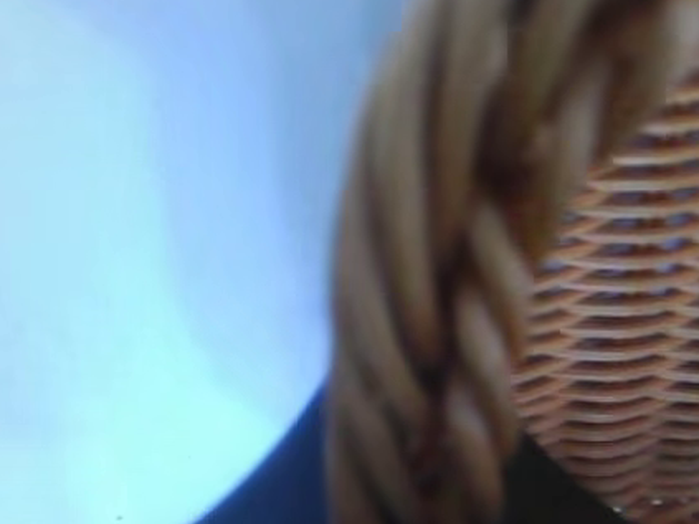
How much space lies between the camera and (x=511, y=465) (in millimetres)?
88

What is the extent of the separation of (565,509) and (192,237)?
0.101 meters

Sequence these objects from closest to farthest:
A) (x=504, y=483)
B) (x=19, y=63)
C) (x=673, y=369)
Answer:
(x=504, y=483) < (x=19, y=63) < (x=673, y=369)

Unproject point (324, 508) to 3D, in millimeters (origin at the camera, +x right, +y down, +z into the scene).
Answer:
(-2, 23, 81)

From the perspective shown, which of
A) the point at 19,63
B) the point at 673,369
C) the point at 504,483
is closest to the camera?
the point at 504,483

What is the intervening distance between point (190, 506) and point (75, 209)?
0.250ft

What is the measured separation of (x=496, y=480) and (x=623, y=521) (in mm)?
13

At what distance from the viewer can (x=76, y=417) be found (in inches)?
7.07

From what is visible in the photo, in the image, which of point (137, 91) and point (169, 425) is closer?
point (137, 91)

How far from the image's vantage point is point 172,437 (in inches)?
7.30

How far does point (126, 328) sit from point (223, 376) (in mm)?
22

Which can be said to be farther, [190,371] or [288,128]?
[190,371]

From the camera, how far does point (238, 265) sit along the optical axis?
0.166m

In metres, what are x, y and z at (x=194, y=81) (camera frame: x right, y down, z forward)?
(-0.027, -0.031, 0.149)

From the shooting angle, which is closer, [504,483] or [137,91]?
[504,483]

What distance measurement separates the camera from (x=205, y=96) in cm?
15.1

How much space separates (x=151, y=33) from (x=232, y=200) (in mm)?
33

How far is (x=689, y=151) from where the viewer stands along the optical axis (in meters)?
0.150

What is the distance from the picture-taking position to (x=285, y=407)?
0.183 m

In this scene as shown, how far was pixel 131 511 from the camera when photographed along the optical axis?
194mm

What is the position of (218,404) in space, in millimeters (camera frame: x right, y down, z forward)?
(-27, 30, 182)

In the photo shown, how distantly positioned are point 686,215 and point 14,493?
0.485 feet

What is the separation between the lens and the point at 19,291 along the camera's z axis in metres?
0.163
